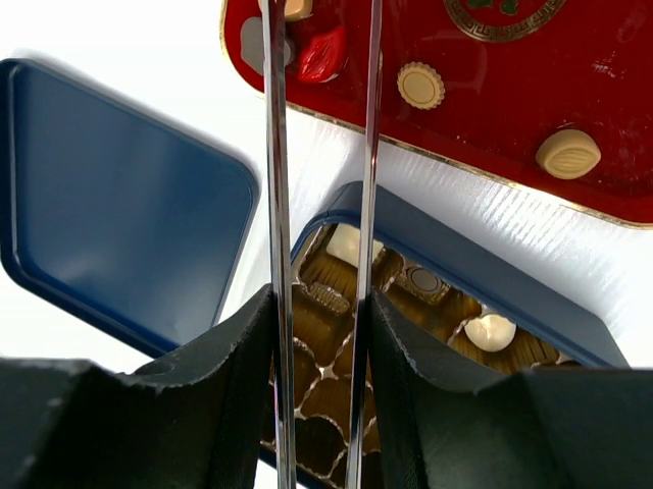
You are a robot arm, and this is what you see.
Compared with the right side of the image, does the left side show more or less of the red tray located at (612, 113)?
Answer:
less
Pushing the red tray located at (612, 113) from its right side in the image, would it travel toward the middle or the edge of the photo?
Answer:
the middle
